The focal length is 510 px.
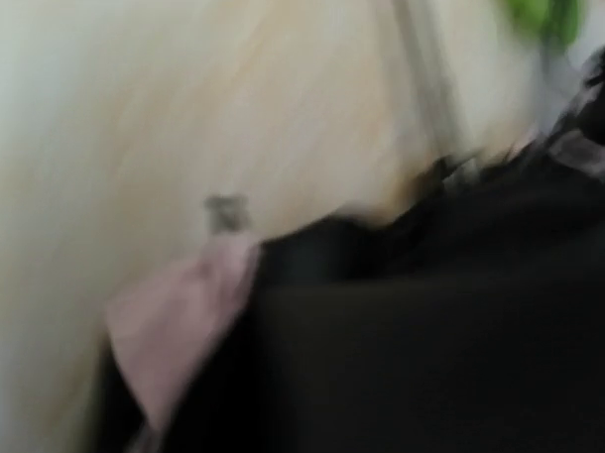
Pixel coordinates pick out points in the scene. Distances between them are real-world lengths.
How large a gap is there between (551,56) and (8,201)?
348 millimetres

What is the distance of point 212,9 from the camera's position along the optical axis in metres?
0.14

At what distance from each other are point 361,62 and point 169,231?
3.96 inches

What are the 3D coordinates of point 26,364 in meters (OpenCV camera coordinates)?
(-0.066, 0.033, 0.110)

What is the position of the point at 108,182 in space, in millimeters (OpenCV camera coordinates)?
(-49, -11, 123)

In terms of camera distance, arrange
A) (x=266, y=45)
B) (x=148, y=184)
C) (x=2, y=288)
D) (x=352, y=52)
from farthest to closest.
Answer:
(x=352, y=52)
(x=266, y=45)
(x=148, y=184)
(x=2, y=288)

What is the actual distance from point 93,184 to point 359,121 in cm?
10.3

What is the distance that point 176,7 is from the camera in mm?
133

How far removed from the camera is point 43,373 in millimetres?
112

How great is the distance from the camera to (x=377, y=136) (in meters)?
0.19

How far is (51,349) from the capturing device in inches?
4.48

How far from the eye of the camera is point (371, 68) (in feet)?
0.62

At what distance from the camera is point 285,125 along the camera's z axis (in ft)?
0.53

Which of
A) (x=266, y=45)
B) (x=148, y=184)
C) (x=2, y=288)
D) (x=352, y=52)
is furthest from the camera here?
(x=352, y=52)

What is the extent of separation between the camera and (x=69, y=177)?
0.12 m

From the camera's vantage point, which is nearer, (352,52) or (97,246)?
(97,246)

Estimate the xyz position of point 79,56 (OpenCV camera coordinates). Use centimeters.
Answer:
(-5.5, -4.2, 11.6)

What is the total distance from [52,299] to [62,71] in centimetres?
5.6

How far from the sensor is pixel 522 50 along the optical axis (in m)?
0.29

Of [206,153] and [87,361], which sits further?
[206,153]

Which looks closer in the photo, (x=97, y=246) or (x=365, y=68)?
(x=97, y=246)

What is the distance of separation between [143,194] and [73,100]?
30 mm
